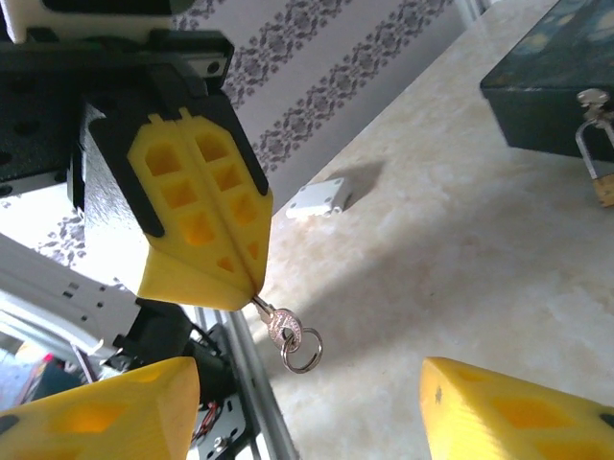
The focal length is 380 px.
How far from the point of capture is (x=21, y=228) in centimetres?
57.2

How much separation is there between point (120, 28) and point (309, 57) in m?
0.620

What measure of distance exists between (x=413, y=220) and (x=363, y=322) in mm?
141

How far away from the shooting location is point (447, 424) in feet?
0.257

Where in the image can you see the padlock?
(602, 183)

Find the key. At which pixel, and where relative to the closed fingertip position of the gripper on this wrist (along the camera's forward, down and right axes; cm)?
[285, 330], offset (3.1, -0.2, -0.9)

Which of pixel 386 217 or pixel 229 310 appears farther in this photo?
pixel 386 217

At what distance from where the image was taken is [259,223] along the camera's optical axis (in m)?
0.131

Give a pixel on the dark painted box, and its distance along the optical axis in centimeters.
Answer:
[542,91], 33.3 centimeters

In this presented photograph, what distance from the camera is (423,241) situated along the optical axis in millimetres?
423

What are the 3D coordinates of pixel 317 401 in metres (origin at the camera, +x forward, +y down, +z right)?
(0.374, 0.171, 0.008)

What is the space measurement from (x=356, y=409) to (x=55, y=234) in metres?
0.553

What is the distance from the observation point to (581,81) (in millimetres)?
306

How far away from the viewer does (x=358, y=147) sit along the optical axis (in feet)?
2.205

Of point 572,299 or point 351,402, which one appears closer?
point 572,299

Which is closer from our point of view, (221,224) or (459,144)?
(221,224)

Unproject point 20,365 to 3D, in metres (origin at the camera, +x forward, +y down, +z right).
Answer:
(0.702, 0.257, -0.545)

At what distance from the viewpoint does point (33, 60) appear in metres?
0.103

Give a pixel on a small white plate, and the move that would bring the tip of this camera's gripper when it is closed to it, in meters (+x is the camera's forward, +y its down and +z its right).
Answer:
(317, 197), offset (0.494, -0.086, 0.012)

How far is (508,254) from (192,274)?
0.320 meters

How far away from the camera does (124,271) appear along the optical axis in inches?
4.68
